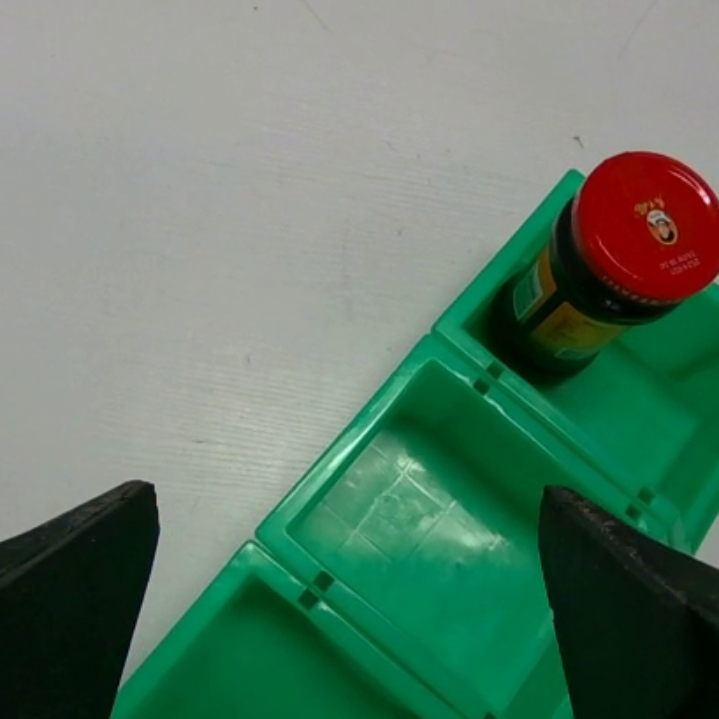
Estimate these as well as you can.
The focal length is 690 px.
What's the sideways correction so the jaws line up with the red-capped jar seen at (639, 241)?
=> I'd say 112 mm right.
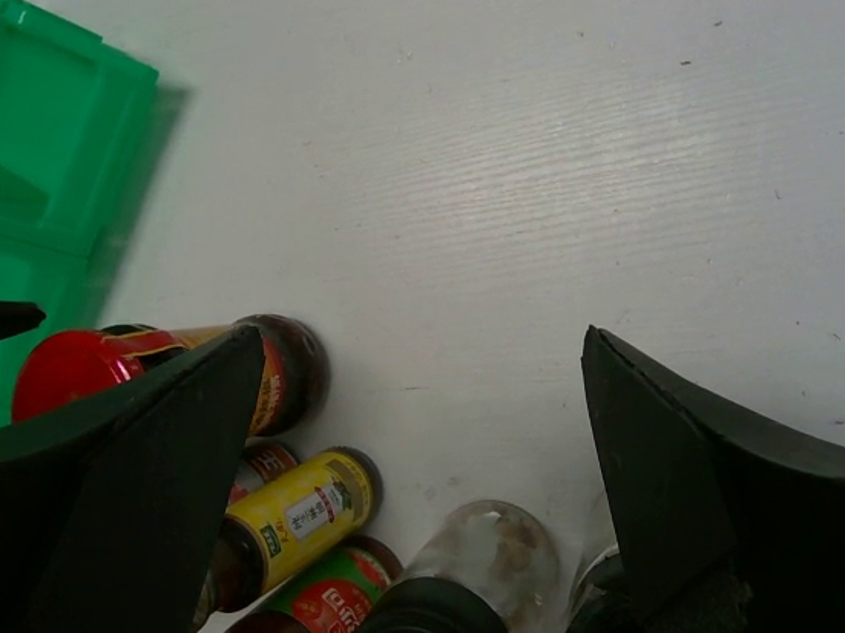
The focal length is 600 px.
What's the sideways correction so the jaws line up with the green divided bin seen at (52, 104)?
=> I'd say 240 mm left.
